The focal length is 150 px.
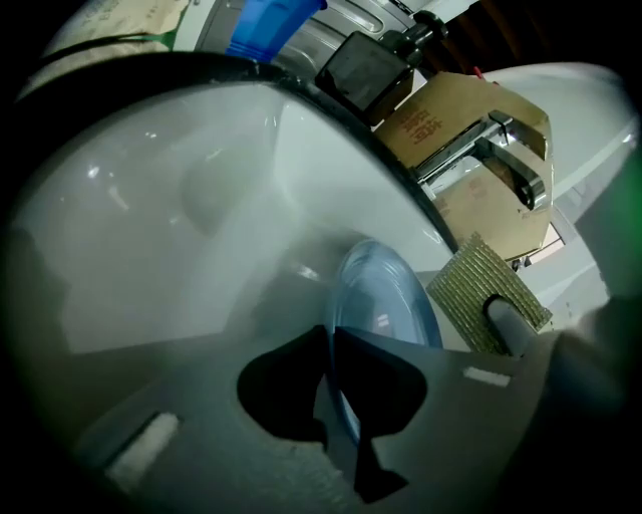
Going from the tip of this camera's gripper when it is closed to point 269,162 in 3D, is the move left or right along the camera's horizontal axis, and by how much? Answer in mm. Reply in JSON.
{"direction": "left", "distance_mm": 63}

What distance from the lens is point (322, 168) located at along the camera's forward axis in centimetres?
14.9

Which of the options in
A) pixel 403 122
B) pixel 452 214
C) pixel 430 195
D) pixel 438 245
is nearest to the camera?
pixel 430 195

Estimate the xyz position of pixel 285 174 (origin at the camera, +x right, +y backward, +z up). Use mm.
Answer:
(-41, -152, 86)

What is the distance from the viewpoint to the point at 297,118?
0.112m

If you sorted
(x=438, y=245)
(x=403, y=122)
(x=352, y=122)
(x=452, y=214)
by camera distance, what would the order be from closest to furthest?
1. (x=352, y=122)
2. (x=438, y=245)
3. (x=452, y=214)
4. (x=403, y=122)

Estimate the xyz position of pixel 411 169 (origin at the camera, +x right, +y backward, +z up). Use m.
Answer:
(0.146, -0.211, 0.138)

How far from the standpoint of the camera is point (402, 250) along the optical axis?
0.231 meters

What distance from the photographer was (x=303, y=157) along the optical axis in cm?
14.0

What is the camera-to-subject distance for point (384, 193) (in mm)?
167

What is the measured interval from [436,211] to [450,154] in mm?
89

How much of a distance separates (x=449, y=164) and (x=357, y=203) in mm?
147

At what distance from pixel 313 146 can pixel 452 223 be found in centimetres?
37.3

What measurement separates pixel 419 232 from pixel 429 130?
0.300m

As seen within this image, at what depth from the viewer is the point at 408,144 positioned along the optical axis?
12.44 inches

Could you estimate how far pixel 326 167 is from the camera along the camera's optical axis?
0.148 meters

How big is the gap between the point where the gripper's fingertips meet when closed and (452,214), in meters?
0.370

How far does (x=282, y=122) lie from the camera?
0.114 meters

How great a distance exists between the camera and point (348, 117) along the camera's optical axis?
0.107m

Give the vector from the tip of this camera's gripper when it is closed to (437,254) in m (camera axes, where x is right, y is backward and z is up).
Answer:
(0.197, -0.124, 0.051)

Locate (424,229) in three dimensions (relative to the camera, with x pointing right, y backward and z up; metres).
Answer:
(0.151, -0.200, 0.035)

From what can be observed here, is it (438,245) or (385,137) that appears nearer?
(438,245)

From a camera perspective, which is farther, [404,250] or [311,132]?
[404,250]

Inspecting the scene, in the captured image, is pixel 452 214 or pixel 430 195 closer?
pixel 430 195
